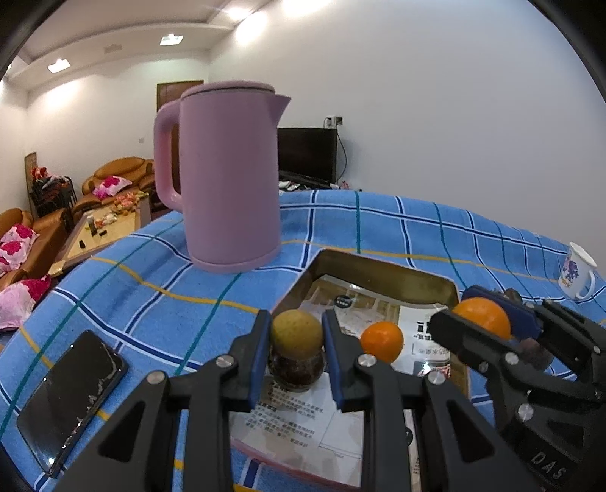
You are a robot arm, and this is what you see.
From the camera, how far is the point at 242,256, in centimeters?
Approx. 27.8 cm
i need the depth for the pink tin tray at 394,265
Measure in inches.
Approx. 8.5 in
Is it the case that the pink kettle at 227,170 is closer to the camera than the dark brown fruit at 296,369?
Nope
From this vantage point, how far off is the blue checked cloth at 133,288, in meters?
Approx. 0.220 m
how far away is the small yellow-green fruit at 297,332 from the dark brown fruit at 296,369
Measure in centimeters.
Approx. 4.5 cm
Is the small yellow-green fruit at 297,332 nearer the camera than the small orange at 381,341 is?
Yep
